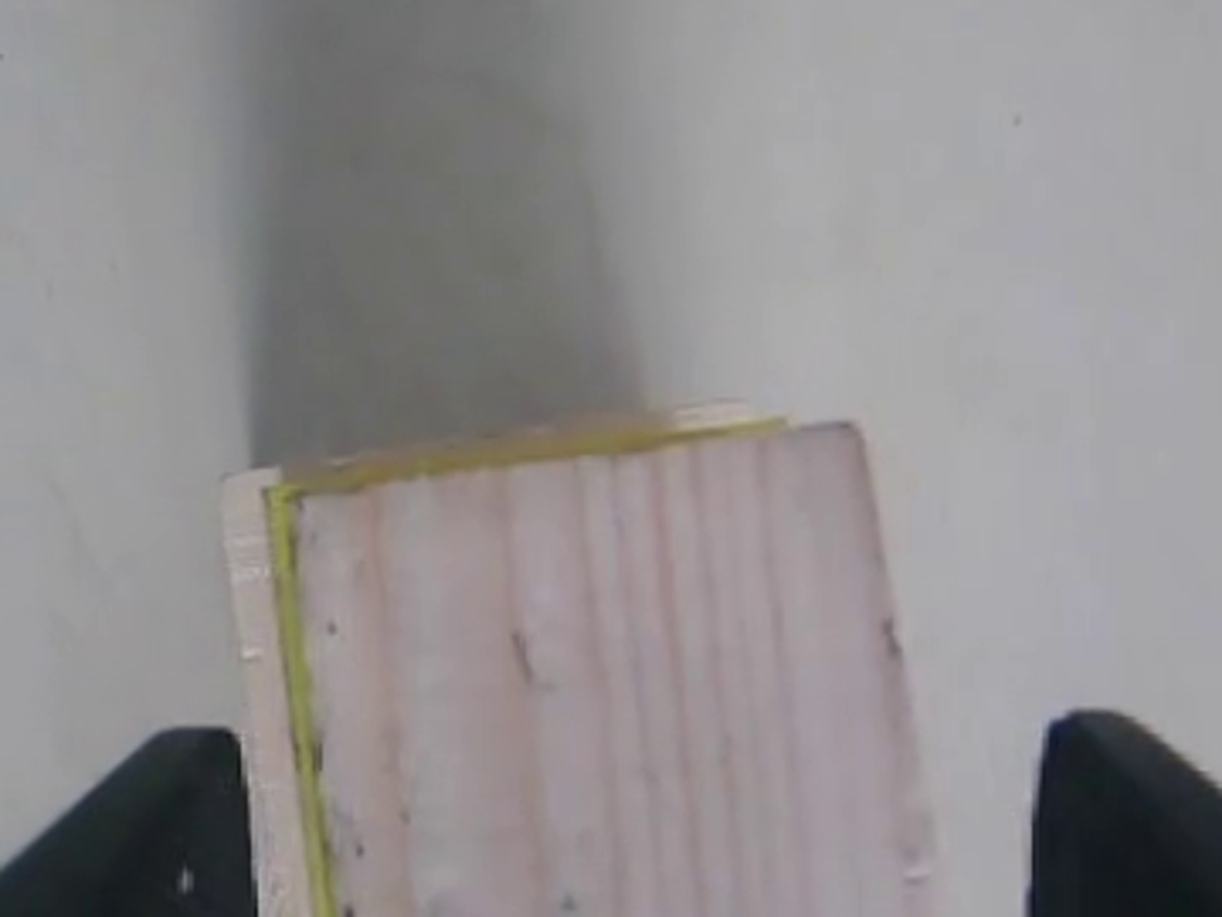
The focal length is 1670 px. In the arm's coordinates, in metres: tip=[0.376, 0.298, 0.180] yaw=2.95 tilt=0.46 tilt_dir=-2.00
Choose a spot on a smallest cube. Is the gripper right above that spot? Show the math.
Smallest cube: pixel (595, 816)
Going straight down, the gripper lands at: (620, 819)
Offset right in the image ≈ -0.002 m
Offset up in the image ≈ 0.000 m
Image right, in the arm's axes = (cos(yaw), sin(yaw)) = (cos(2.95), sin(2.95)) = (-0.982, 0.190)
Image up, in the arm's axes = (-sin(yaw), cos(yaw)) = (-0.190, -0.982)
Move = offset right · image right + offset up · image up = -0.002 · (-0.982, 0.190) + 0.000 · (-0.190, -0.982) = (0.002, 0.000) m
New position = tip + move = (0.376, 0.298) + (0.002, 0.000) = (0.378, 0.298) m
Distance to move = √(0.002² + 0.000²) = 0.002 m
Lined up (within 0.02 m)? 0.002 < 0.02, so yes
